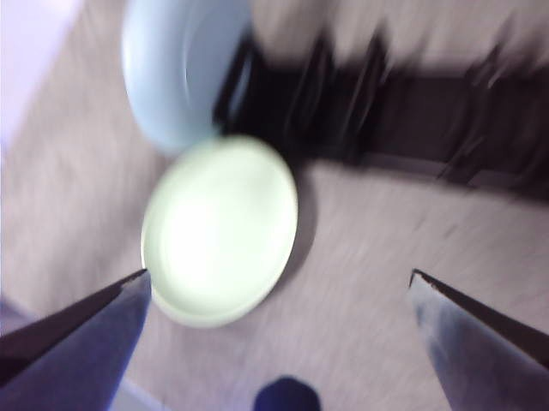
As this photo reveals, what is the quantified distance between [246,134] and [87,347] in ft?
1.223

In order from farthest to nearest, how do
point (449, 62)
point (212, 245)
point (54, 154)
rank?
point (54, 154) → point (212, 245) → point (449, 62)

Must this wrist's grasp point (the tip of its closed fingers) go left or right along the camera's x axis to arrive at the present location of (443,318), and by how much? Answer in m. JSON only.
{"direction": "right", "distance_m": 0.044}

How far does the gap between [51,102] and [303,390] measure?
68.3 cm

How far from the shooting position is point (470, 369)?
0.304 ft

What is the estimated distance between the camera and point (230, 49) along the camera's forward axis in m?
0.394

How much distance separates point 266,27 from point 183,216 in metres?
0.271

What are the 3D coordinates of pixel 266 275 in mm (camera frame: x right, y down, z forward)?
(-15, 72, 389)

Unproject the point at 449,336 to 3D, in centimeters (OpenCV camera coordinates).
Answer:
(4.4, 3.5, 10.1)

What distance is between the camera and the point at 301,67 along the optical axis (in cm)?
46.1

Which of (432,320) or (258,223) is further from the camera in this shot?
(258,223)

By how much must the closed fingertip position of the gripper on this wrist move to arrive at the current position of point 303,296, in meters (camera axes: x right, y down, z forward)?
(0.021, 0.064, 0.239)

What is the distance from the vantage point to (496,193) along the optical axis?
314 millimetres

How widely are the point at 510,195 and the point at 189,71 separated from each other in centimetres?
28.7

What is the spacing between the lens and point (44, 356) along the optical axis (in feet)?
0.252

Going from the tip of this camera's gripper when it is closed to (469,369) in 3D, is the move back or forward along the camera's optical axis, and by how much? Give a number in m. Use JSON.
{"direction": "back", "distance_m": 0.041}

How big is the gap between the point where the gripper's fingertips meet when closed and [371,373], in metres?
0.234

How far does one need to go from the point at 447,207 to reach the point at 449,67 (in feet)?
0.455

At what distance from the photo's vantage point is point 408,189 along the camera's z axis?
35.4 centimetres

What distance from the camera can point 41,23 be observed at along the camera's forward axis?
0.776 meters

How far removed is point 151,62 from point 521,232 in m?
0.316

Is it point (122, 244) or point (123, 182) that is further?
point (123, 182)

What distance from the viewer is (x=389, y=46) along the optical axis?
411mm

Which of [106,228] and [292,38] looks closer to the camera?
[292,38]

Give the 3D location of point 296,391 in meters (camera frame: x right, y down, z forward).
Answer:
(0.013, 0.167, 0.346)

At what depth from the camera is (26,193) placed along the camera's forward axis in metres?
0.665

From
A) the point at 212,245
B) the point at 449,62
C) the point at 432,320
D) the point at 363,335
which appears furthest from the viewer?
the point at 212,245
